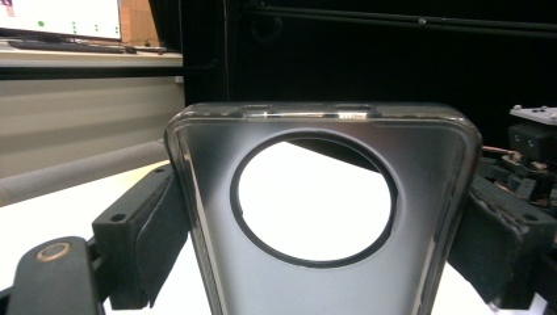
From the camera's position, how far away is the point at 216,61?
146.2 cm

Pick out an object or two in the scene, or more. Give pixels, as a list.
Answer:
- phone case [322, 217]

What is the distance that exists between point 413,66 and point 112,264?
128.5cm

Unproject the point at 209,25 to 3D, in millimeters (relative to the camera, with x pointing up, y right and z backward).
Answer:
(633, -328, -1365)

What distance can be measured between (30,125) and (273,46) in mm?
1174

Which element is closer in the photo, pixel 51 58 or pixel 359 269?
pixel 359 269

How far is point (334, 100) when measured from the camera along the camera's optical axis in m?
1.394

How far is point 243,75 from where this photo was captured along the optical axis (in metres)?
1.589

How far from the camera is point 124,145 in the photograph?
5.232 ft

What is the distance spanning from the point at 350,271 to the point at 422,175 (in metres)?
0.037

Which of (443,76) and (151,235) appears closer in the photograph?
(151,235)

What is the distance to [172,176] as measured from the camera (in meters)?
0.078

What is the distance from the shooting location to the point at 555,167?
0.283 m

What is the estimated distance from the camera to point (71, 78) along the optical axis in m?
0.941

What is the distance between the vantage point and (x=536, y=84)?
36.61 inches

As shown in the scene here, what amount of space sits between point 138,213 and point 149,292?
20 millimetres

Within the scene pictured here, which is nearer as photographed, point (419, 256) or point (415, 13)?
point (419, 256)

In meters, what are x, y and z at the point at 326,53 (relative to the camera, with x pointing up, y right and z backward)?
(0.497, 0.234, -1.358)
